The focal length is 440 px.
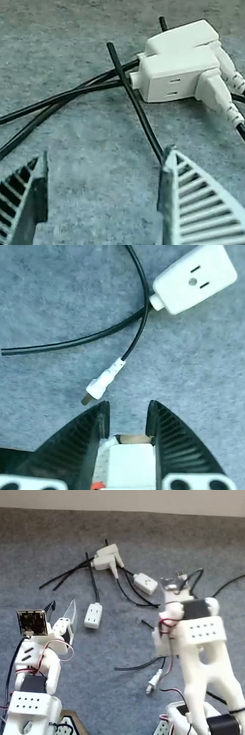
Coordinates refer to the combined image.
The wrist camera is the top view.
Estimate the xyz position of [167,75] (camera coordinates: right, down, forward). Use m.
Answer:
(0.029, -0.030, 0.284)

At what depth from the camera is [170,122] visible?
11.42 inches

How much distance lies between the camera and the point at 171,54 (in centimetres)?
29.4

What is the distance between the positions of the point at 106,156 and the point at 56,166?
0.101 ft

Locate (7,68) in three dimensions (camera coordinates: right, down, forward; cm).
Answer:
(-8.5, -4.0, 31.6)

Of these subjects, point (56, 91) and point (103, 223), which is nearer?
point (103, 223)

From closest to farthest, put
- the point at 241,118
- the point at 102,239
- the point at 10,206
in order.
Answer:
1. the point at 10,206
2. the point at 102,239
3. the point at 241,118

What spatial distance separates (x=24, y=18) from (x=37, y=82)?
91 mm

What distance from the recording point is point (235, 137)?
0.940 feet

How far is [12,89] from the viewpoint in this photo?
0.299 meters

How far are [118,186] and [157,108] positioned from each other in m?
0.072

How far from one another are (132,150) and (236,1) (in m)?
0.231

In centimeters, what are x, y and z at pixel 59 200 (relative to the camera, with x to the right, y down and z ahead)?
(-3.4, 4.2, 23.6)

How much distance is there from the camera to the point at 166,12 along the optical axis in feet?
1.316

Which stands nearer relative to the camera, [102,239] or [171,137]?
[102,239]

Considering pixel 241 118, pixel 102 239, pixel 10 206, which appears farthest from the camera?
pixel 241 118

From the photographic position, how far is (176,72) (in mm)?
284

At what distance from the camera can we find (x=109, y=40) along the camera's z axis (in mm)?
357

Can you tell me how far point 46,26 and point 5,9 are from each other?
49 millimetres

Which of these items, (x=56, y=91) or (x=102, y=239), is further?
(x=56, y=91)

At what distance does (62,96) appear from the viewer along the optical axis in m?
0.290

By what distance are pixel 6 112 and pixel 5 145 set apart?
0.032 meters

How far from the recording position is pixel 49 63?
32.5cm
